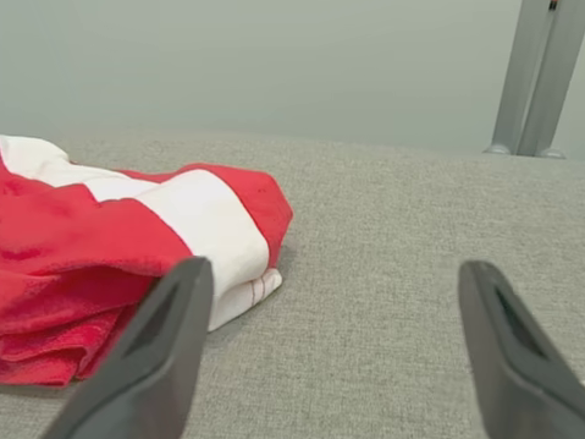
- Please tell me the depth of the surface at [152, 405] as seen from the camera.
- 8.0cm.
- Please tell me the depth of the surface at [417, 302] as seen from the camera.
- 27.7cm.
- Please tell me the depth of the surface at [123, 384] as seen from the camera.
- 7.7cm.
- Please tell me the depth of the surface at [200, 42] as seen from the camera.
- 72.3cm.
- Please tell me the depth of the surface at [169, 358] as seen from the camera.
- 8.3cm.
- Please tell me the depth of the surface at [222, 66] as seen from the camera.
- 73.6cm.
